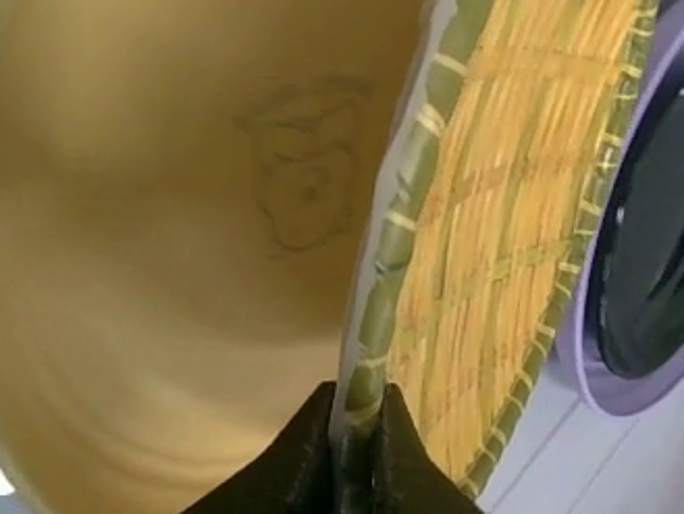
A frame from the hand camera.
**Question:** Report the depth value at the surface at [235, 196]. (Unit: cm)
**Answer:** Around 19.3 centimeters.

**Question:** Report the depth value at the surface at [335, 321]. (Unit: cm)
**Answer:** Around 22.7 centimeters.

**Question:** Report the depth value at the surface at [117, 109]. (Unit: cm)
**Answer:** Around 16.6 centimeters.

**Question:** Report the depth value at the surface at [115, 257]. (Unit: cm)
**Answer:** Around 17.5 centimeters.

